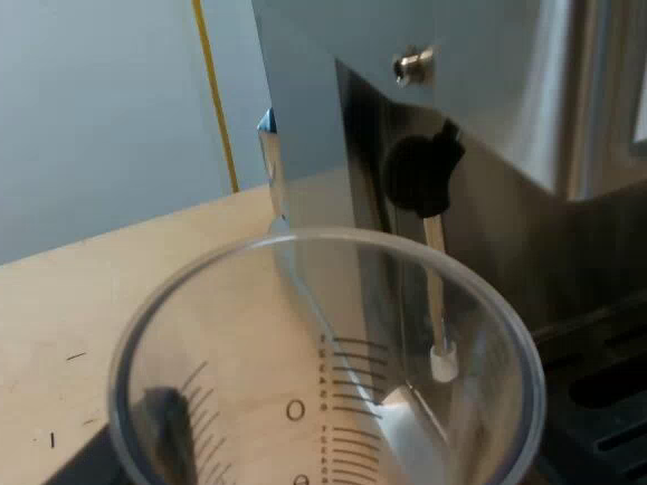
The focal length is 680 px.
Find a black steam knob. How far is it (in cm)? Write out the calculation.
Location: (419, 164)
Edge pixels: (387, 155), (451, 174)
Size in the image = √((451 - 387)² + (174 - 155)²) = 67 px
Actual size ≈ 2.3 cm
Distance = focal length · actual size / size in the image = 680 · 2.3 / 67 = 23.3 cm
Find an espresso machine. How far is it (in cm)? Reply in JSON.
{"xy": [474, 129], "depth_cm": 16.3}
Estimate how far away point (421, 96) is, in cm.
18.6
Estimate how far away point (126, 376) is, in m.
0.087
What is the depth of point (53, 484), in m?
0.085
